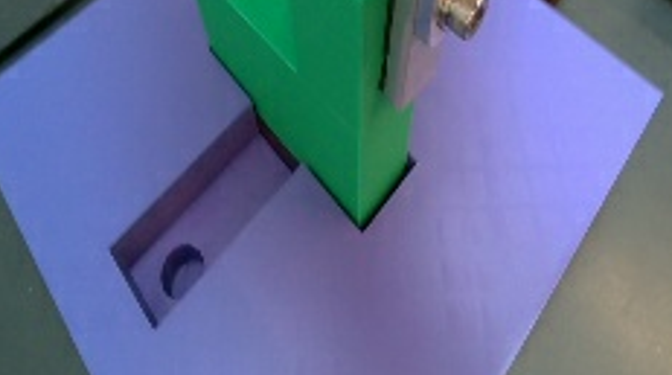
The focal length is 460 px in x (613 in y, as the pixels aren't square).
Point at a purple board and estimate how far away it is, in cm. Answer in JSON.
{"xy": [315, 353], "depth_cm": 16.2}
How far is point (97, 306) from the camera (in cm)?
17.0
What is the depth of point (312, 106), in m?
0.162
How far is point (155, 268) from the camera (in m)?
0.196
